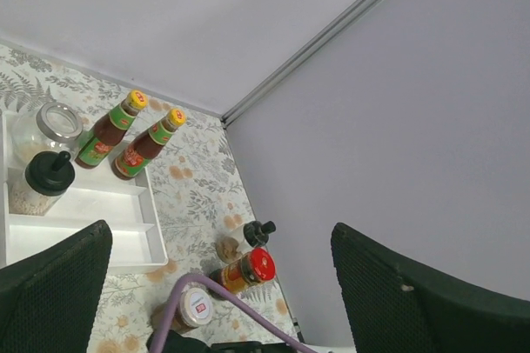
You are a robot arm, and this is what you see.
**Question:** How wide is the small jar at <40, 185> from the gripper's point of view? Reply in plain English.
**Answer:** My estimate is 0.060m.

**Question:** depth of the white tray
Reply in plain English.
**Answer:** The camera is 0.697m from the white tray.

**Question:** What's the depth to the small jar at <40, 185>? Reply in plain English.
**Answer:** It's roughly 0.505m from the lens.

